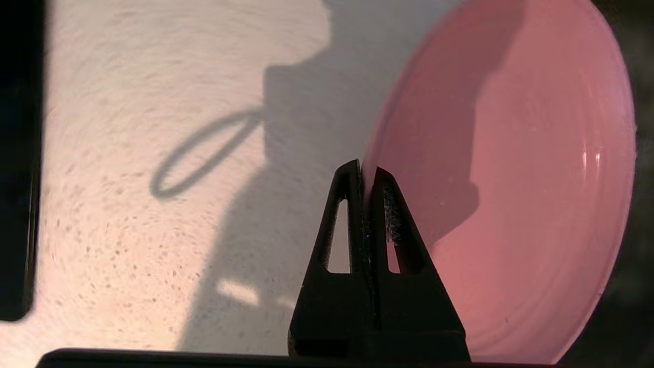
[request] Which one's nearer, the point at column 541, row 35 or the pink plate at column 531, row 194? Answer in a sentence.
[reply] When the point at column 541, row 35 and the pink plate at column 531, row 194 are compared by distance to the camera, the closer is the point at column 541, row 35.
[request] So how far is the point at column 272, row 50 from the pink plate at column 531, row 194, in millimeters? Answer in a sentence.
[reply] The estimated distance from the pink plate at column 531, row 194 to the point at column 272, row 50 is 183 millimeters.
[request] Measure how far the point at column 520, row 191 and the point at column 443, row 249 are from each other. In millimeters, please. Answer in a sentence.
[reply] The direct distance between the point at column 520, row 191 and the point at column 443, row 249 works out to 59 millimeters.
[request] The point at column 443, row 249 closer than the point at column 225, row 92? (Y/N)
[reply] Y
